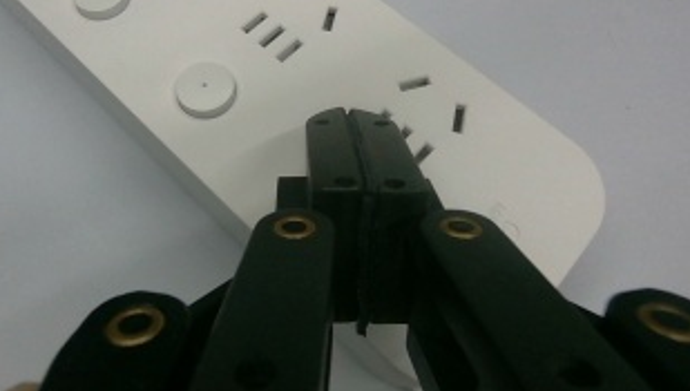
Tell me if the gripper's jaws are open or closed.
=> Closed, or very nearly so.
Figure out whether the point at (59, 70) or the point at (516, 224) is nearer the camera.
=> the point at (516, 224)
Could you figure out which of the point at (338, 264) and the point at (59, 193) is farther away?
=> the point at (59, 193)
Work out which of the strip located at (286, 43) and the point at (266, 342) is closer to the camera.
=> the point at (266, 342)
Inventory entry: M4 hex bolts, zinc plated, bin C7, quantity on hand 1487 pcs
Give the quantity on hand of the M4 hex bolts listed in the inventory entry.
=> There are 1487 pcs of the M4 hex bolts on hand.
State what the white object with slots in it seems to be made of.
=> It seems to be made of smooth, hard plastic.
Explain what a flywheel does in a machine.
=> A flywheel stores rotational energy and helps keep a machine's speed steady.
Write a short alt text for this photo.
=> A black robotic gripper reaches over a white power strip lying on a pale surface.
